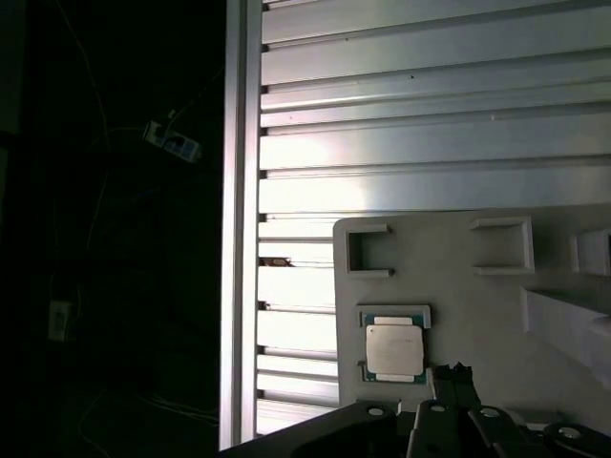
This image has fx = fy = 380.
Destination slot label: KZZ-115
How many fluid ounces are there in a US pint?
16 fluid ounces
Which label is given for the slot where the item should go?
The item should go to the slot labelled KZZ-115.
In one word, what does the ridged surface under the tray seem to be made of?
Metal
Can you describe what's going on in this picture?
A grey tray with moulded holders rests on a shiny, ridged metal surface, and a computer processor sits in one of the holders. Dark gripper parts with screws reach in from the bottom edge. The left side is very dark, with a few cables and small objects faintly visible.
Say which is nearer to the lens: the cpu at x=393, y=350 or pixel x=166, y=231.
the cpu at x=393, y=350
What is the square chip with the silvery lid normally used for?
It is a processor, used to carry out the calculations in a computer.
